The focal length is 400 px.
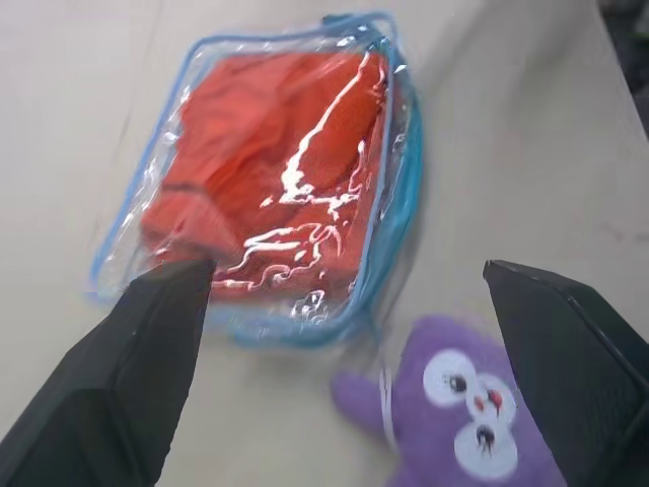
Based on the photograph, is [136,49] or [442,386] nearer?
[442,386]

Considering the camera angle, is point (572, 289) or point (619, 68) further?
point (619, 68)

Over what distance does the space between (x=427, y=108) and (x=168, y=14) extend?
36.5cm

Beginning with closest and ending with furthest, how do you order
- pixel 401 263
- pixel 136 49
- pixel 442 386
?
pixel 442 386 → pixel 401 263 → pixel 136 49

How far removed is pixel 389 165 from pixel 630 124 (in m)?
0.161

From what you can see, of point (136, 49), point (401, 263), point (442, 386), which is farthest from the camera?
point (136, 49)

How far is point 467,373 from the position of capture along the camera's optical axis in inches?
7.05

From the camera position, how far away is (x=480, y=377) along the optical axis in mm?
177

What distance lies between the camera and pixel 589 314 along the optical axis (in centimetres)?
6.7

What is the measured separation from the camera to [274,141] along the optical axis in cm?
27.7

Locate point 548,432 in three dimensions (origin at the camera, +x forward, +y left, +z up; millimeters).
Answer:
(77, -44, -36)

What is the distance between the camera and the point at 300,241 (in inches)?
9.73

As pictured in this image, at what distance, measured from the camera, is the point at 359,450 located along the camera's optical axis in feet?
0.704

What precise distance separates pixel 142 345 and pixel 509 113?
29.9cm

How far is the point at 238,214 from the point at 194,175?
48mm

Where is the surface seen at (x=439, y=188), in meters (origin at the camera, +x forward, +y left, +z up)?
(0.271, -0.081, 0.039)

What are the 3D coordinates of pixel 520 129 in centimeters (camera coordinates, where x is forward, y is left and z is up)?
(27.9, -14.1, 8.2)

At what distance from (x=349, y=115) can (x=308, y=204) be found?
7.1 centimetres

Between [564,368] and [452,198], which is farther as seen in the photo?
[452,198]

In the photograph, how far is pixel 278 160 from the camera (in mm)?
273

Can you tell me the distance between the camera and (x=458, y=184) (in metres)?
0.270

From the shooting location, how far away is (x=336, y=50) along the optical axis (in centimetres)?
31.7

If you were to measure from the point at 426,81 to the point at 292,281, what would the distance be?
195 millimetres
